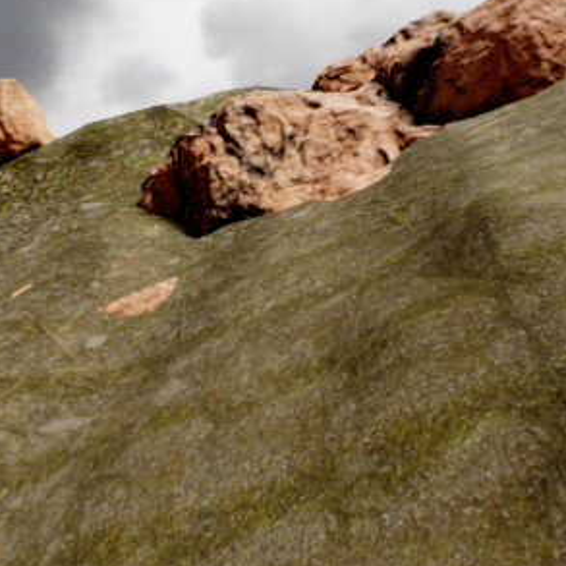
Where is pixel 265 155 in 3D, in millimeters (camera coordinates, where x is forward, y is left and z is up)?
(29376, 834, 6302)

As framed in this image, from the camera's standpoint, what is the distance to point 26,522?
13.3 metres

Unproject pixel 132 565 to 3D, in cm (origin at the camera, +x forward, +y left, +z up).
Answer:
(1040, 235, -431)

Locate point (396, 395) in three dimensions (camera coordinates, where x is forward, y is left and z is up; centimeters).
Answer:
(1015, -182, -171)

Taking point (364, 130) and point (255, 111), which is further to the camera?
point (255, 111)

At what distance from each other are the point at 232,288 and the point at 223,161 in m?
12.0

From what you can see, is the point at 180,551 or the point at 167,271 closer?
the point at 180,551

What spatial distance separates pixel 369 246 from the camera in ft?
56.2

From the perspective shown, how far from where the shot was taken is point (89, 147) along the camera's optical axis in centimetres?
4880

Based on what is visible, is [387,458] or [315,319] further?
[315,319]

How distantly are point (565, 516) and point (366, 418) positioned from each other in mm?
3770

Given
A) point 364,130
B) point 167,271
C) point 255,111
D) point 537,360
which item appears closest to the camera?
point 537,360

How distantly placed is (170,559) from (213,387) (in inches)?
178

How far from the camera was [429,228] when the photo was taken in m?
15.2

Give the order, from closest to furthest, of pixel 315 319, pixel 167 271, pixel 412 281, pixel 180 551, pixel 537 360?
pixel 537 360 < pixel 180 551 < pixel 412 281 < pixel 315 319 < pixel 167 271

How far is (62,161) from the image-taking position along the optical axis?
4734 cm

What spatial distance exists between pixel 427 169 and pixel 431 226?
538cm

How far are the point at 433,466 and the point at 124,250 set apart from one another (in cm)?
2135

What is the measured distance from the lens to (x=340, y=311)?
14.5 metres

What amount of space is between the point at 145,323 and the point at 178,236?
28.0 ft

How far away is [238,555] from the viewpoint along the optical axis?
30.4 feet

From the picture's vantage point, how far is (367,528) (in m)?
8.40

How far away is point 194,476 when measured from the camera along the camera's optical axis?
11641 mm
